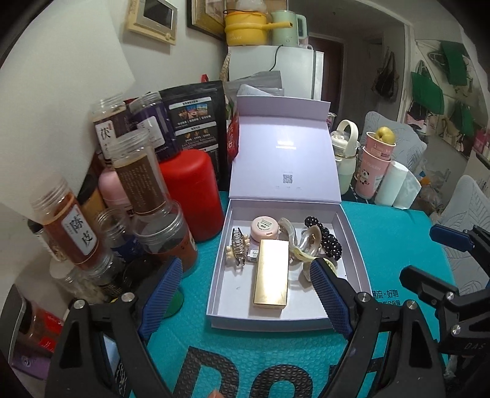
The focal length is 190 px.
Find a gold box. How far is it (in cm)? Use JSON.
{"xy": [273, 264], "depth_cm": 25.3}
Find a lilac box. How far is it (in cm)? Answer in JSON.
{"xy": [284, 169], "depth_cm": 36.6}
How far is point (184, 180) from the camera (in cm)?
26.6
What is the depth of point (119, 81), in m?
0.238
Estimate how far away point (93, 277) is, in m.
0.181
